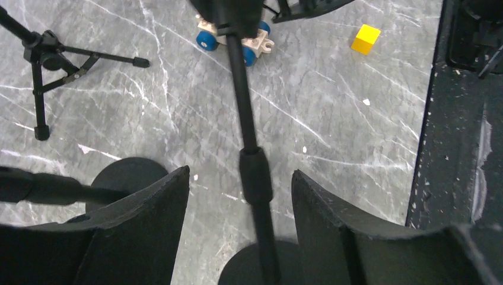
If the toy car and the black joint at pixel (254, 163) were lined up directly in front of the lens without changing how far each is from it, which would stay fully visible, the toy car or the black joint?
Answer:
the black joint
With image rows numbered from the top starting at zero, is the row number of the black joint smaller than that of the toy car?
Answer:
no
